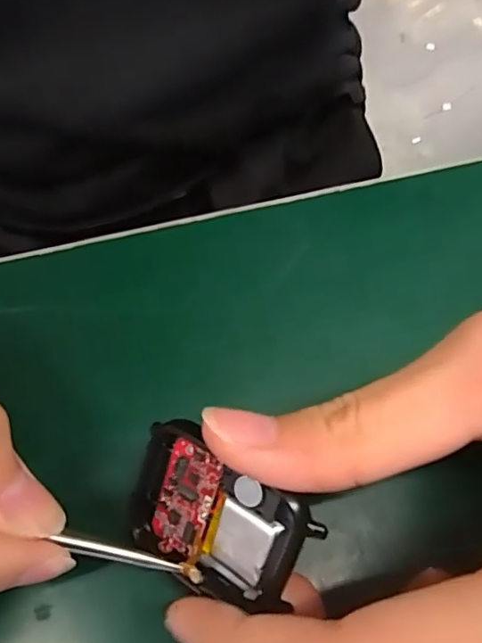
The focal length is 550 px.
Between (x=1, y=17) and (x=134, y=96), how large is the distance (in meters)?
0.073

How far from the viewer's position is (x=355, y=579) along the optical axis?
0.478 feet

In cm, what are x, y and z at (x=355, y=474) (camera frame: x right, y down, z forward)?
(2.3, 3.1, 10.9)

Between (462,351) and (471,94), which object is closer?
(462,351)

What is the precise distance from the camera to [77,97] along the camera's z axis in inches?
12.44

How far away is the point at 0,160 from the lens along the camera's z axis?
1.157 ft

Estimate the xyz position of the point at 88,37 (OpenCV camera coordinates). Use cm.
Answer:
(-7.9, -14.3, 29.7)

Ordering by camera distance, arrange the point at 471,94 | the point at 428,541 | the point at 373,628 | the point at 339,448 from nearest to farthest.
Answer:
the point at 373,628 → the point at 339,448 → the point at 428,541 → the point at 471,94

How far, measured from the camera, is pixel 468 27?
52.79 inches

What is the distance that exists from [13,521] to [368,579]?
9.3 cm

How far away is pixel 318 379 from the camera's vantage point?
163 mm

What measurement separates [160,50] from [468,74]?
3.853ft

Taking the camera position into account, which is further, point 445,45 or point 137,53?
point 445,45

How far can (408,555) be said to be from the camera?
0.141 m

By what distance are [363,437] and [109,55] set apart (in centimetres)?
26.8

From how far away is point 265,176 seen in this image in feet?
1.232

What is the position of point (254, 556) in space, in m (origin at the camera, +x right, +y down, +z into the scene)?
(0.003, 0.054, 0.121)

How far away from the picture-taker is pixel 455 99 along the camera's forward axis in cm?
125.3

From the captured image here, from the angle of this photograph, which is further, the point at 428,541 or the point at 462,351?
the point at 428,541

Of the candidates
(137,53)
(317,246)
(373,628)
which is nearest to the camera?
(373,628)

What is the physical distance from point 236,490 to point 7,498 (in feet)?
0.164

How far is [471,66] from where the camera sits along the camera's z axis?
1279 mm
